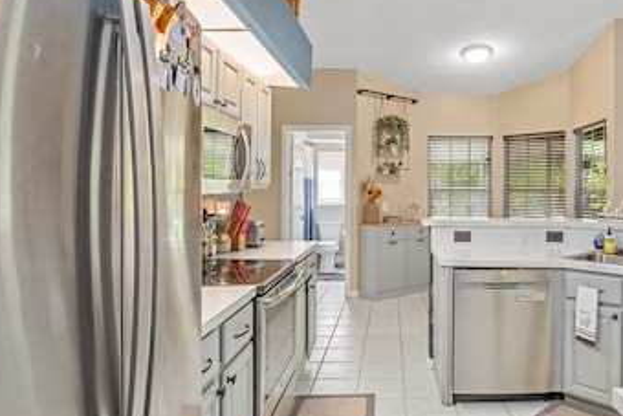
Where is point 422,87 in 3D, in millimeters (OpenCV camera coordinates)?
(1506, -1622, 6517)

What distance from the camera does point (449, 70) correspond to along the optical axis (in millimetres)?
5818

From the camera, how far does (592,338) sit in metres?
2.65

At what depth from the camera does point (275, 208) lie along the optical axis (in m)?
6.06

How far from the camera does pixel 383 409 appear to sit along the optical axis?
9.98 ft

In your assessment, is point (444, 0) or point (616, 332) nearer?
point (616, 332)

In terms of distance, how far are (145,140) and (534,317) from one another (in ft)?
8.71

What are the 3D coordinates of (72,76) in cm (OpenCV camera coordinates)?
(-35, -21, 86)

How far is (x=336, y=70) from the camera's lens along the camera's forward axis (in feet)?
19.7

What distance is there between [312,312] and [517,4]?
10.3ft

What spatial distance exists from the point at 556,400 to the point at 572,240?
112 cm

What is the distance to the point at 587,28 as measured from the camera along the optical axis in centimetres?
436

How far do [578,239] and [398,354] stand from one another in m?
1.68

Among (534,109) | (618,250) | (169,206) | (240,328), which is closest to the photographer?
(169,206)

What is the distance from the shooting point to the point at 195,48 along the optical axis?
1.46 metres

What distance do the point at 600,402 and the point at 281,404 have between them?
5.90ft

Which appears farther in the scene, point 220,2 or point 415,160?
point 415,160

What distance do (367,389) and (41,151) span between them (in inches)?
117

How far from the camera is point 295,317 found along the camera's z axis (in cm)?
311

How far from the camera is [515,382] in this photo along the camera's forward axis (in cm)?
293

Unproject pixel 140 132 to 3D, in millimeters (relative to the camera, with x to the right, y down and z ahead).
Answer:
(-285, -133, 951)

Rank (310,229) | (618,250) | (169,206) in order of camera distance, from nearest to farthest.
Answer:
(169,206) → (618,250) → (310,229)
